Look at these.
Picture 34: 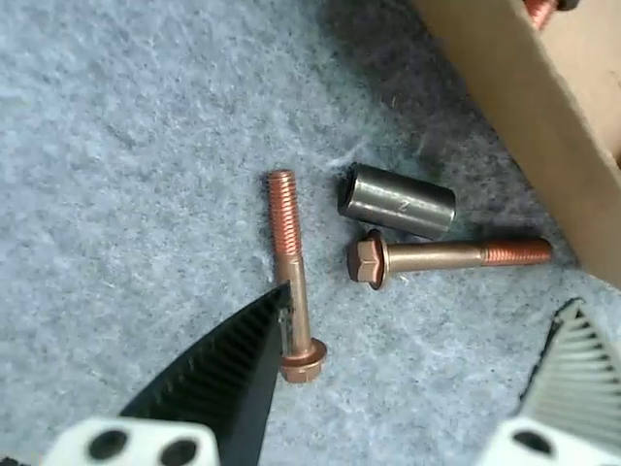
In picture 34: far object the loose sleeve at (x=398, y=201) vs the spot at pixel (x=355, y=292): spot at pixel (x=355, y=292)
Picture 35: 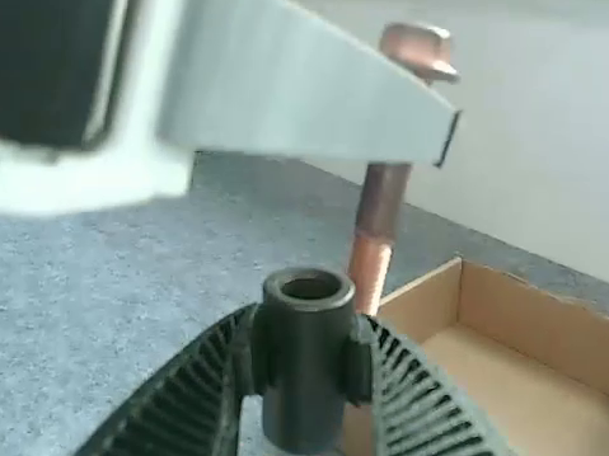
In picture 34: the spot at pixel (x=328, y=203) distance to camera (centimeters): 15.0
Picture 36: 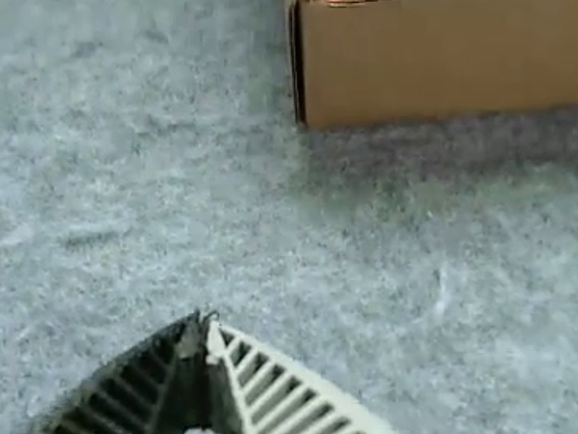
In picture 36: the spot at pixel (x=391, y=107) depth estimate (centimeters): 20.1
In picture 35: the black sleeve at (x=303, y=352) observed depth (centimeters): 11.3
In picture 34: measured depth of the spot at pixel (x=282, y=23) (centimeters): 13.0
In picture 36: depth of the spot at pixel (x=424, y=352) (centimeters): 17.6
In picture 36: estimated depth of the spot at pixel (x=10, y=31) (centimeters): 23.1
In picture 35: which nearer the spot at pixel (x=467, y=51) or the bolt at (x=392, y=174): bolt at (x=392, y=174)
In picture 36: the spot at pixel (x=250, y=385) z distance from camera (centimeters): 10.8
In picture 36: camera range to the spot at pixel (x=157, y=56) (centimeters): 22.3
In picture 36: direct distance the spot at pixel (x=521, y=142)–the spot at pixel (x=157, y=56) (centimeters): 11.1
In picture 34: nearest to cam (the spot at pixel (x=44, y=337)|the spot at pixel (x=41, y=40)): spot at pixel (x=41, y=40)
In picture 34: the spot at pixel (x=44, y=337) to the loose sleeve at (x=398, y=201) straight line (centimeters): 13.0
